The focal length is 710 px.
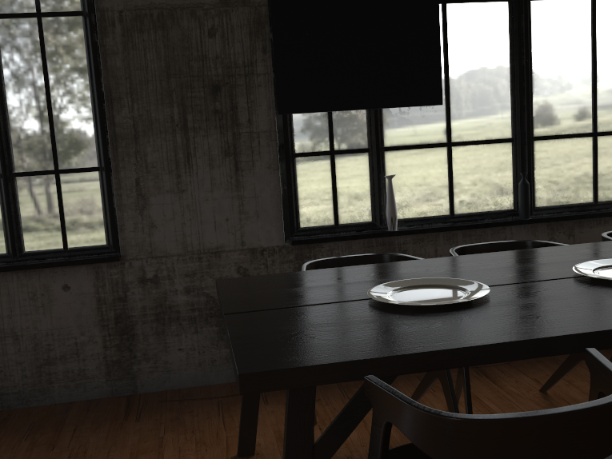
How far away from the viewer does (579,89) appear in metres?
5.42

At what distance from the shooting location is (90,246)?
16.2 ft

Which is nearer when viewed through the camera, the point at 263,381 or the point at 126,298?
the point at 263,381

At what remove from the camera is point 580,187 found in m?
5.52

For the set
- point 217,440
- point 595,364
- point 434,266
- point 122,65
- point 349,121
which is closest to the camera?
point 595,364

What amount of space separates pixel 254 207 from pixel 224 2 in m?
1.40

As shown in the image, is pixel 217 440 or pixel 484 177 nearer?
pixel 217 440

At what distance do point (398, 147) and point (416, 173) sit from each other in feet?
0.81

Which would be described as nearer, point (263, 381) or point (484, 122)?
point (263, 381)

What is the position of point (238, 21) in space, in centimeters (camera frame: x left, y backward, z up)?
(46, -483, 142)

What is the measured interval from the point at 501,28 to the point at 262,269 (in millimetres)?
2510

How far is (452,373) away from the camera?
196 inches

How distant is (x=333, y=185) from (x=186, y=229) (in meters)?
1.11

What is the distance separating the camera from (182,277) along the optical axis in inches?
196

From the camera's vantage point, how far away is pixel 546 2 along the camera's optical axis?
17.4 feet

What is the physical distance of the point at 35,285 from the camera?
4814 millimetres

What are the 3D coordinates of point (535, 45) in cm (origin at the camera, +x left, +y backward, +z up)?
(-172, -532, 138)

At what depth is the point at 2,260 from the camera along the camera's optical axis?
4832mm

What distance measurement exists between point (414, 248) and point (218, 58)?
6.40ft

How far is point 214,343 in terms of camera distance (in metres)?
5.07

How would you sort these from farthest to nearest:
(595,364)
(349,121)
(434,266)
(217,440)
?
(349,121)
(217,440)
(434,266)
(595,364)

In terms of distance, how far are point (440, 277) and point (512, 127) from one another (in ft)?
7.67

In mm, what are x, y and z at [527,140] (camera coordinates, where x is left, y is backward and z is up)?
(-1677, -5355, 675)
